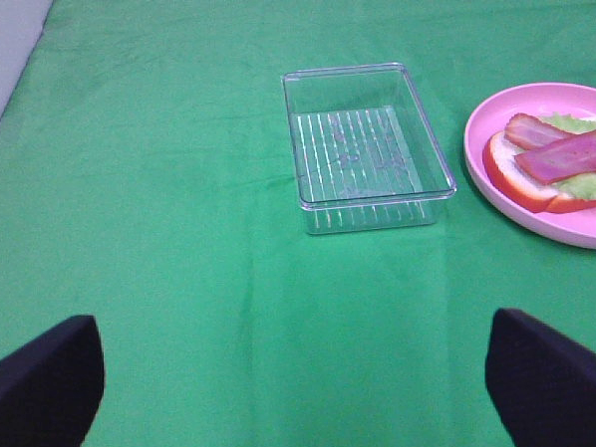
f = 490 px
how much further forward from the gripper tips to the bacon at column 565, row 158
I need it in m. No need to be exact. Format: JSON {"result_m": 0.34}
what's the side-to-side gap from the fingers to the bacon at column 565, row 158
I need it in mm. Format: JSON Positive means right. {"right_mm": 256}
